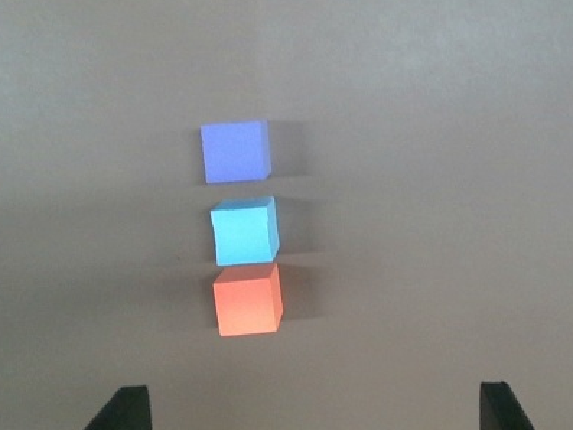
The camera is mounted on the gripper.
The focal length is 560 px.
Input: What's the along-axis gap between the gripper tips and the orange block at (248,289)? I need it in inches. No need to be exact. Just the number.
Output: 17
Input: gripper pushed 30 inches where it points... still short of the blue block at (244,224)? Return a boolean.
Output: False
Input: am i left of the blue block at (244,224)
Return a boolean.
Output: False
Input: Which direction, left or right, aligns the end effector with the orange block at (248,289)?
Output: left
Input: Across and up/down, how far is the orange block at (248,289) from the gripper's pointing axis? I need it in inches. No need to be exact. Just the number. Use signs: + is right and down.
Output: -4, 4
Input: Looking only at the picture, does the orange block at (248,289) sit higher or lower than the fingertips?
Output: Higher
